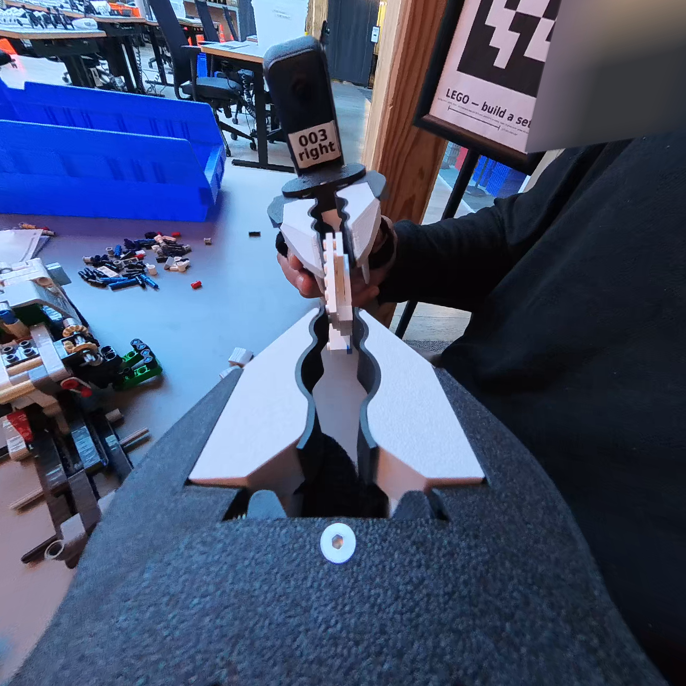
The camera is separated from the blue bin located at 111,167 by thirty-four centimetres.
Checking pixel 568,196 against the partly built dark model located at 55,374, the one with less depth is the partly built dark model located at 55,374.
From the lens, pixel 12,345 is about eighteen centimetres away.
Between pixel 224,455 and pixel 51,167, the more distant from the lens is pixel 51,167.
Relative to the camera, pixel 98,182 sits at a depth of thirty-five centimetres.
